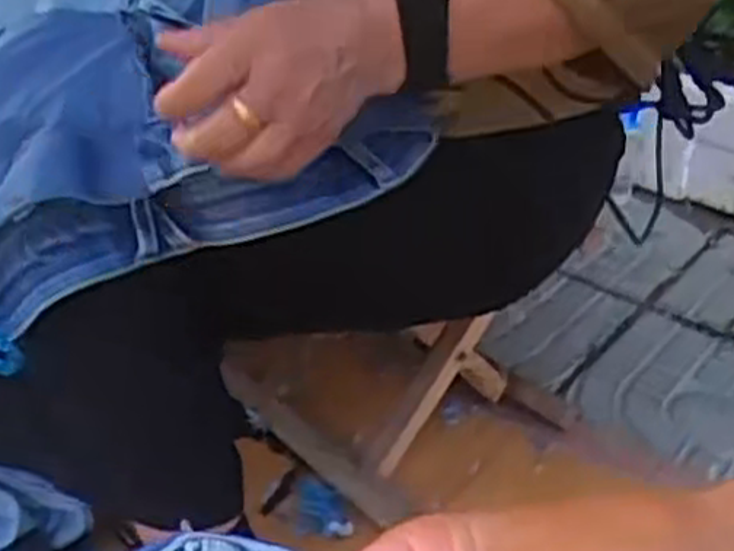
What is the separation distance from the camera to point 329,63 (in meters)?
0.536

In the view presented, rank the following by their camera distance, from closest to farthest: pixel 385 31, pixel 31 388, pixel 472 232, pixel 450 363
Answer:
pixel 385 31
pixel 31 388
pixel 472 232
pixel 450 363

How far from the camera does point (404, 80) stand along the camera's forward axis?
1.887 ft

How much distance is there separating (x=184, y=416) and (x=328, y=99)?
0.286 m

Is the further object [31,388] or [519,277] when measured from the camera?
[519,277]

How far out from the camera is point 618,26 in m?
0.575

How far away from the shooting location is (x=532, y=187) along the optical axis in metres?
0.761

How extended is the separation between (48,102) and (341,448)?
521 mm

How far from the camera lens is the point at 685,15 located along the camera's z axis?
23.09 inches

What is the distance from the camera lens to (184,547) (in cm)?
22.3

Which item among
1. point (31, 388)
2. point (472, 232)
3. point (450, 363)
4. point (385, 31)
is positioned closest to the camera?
point (385, 31)

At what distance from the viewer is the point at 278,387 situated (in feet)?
3.470

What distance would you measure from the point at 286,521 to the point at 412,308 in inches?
11.03

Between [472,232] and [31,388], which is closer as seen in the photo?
[31,388]

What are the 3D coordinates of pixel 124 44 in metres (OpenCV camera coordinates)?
(-0.153, -0.147, 0.678)

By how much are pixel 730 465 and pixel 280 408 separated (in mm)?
453

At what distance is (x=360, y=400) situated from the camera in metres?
1.063

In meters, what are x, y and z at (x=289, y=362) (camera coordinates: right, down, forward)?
(-0.077, 0.087, 1.060)

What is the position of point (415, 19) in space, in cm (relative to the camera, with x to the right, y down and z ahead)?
(2.6, -13.5, 54.7)

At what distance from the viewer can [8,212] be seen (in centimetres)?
58.2

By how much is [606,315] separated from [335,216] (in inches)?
25.57

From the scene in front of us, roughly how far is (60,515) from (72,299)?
0.327 metres
